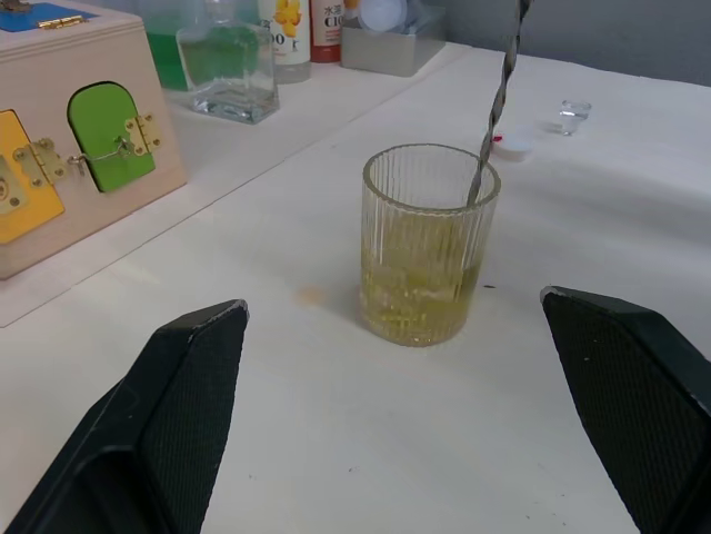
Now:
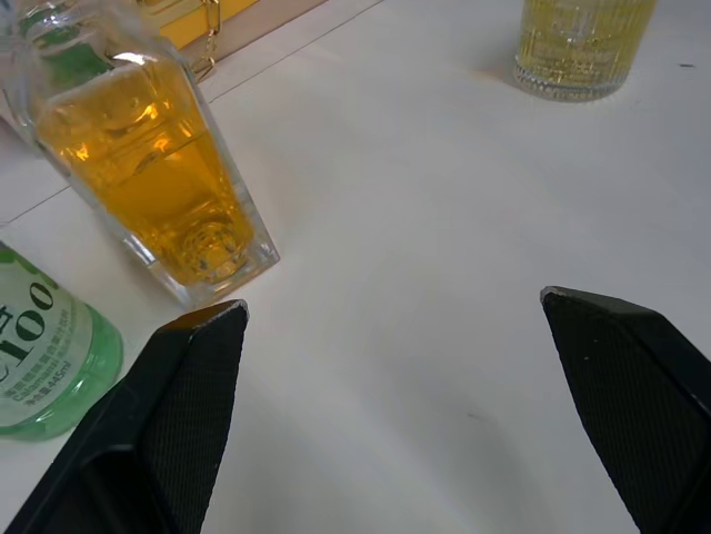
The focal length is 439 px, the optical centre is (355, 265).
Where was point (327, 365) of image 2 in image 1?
out of view
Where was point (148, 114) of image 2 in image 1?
out of view
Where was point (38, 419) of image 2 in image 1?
out of view
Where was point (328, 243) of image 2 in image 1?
out of view
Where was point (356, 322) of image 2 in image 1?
out of view
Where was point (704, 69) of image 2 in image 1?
[528, 303]
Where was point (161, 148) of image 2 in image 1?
out of view
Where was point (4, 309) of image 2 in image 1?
out of view
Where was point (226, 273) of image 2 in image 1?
out of view
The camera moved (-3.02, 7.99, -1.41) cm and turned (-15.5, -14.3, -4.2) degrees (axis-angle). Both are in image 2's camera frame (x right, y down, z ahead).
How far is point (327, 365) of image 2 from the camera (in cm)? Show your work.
In image 1: out of view, so can't triangulate
Depth by eye ~ 18.3 cm
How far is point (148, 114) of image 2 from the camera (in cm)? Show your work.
In image 1: out of view, so can't triangulate
Depth by eye ~ 14.7 cm
